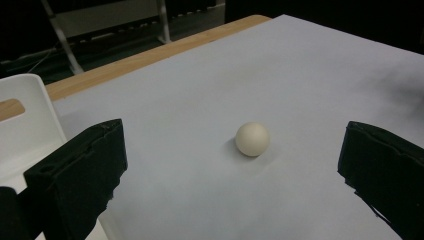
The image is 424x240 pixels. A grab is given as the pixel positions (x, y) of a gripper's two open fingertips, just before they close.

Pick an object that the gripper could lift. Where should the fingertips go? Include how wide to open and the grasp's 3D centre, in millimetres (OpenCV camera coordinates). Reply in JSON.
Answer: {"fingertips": [[228, 162], [271, 133]], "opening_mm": 74, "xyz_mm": [47, 32, 263]}

